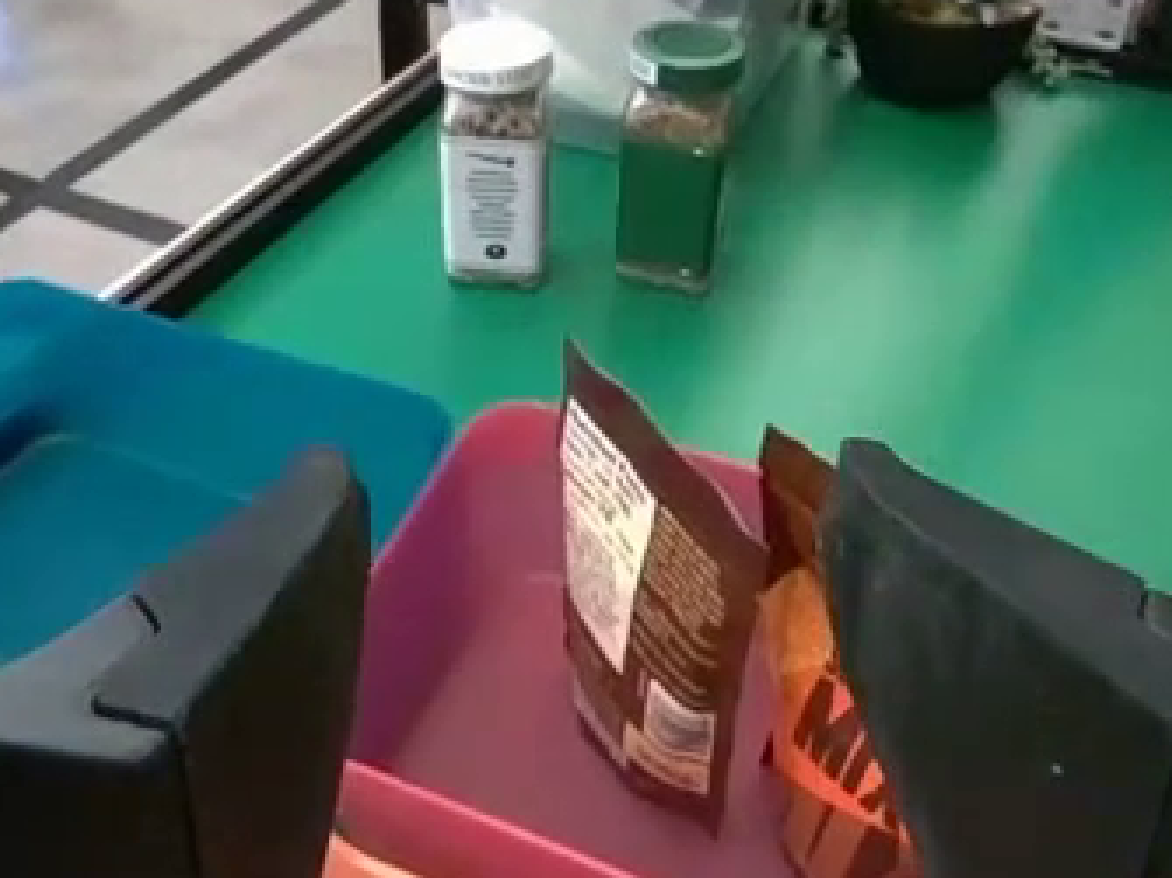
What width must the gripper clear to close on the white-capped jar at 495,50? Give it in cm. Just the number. 4
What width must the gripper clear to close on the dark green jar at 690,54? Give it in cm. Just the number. 4
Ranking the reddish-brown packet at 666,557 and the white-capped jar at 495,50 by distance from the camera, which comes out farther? white-capped jar
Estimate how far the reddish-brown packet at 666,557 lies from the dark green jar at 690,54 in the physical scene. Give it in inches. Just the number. 10
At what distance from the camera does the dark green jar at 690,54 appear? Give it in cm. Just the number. 44
